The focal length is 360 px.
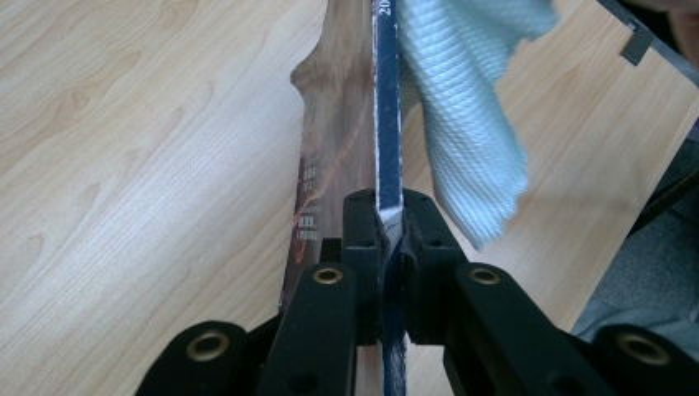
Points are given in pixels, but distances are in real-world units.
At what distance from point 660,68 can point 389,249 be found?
441 mm

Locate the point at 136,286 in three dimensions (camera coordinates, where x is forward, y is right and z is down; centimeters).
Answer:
(25.4, -15.2, 6.3)

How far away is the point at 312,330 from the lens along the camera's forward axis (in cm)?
5.8

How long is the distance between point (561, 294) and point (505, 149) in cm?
23.1

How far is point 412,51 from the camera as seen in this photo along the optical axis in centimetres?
10.0

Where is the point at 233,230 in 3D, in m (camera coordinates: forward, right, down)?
(0.272, -0.088, 0.024)

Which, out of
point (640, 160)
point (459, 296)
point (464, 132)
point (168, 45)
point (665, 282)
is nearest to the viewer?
point (459, 296)

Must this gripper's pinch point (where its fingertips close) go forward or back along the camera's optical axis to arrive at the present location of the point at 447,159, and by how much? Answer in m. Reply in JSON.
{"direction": "forward", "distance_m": 0.030}

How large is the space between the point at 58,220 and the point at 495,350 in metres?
0.305

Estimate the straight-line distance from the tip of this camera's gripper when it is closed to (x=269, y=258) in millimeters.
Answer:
179

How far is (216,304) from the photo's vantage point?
26.1cm

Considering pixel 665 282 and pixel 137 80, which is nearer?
pixel 137 80

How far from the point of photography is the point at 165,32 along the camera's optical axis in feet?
0.961

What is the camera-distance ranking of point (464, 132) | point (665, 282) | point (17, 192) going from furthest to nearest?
point (665, 282) → point (17, 192) → point (464, 132)

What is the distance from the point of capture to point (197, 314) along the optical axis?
257mm

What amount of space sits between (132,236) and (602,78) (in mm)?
447

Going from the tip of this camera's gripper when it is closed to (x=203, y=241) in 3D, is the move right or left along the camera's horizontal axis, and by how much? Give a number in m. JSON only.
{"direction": "left", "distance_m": 0.119}

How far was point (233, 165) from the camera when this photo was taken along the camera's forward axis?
0.281 m

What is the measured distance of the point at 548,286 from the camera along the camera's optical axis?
0.303m

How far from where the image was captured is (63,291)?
0.246m

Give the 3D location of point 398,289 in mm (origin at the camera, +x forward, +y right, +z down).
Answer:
(89, 12, 23)

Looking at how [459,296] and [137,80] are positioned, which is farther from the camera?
[137,80]

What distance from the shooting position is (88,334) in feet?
0.800

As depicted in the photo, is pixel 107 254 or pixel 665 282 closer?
pixel 107 254

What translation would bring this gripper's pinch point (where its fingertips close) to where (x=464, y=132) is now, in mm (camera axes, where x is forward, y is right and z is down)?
(19, 32, -31)

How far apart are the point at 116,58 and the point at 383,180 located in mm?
292
